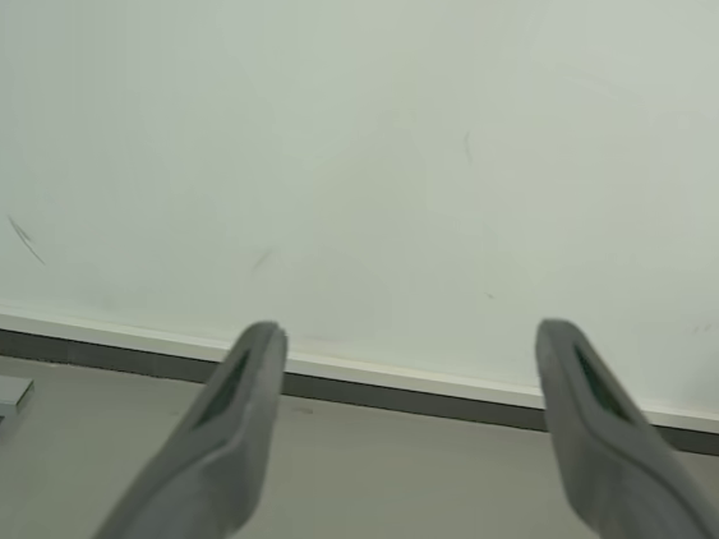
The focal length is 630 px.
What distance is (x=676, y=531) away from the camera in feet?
0.213

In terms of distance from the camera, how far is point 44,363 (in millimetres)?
797

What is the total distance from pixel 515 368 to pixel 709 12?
0.458 m

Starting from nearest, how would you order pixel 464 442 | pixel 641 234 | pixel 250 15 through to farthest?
pixel 250 15
pixel 641 234
pixel 464 442

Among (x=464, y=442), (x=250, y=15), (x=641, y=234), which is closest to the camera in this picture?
(x=250, y=15)

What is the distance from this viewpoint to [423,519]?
69.8cm

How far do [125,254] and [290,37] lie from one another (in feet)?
1.029

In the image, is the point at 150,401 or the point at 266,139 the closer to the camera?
the point at 266,139

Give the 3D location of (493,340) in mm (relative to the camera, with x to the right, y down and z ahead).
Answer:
(172, 91, 781)

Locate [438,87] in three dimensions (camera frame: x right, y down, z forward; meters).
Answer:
(0.081, -0.183, 0.630)

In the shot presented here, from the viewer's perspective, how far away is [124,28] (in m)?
0.613

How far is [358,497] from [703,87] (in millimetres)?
580

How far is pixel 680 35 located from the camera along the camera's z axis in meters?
0.595

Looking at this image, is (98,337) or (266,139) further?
(98,337)

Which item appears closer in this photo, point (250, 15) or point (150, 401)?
point (250, 15)

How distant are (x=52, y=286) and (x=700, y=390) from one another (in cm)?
84.4

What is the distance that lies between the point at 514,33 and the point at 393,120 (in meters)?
0.144

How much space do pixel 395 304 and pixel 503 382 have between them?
19.2cm

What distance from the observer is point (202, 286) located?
75.1 cm

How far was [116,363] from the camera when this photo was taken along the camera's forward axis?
31.54 inches

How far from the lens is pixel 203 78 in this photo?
63.3 cm

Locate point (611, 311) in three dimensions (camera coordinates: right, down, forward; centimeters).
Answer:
(31.4, 5.2, 75.4)

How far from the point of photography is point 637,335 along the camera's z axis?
2.529 ft
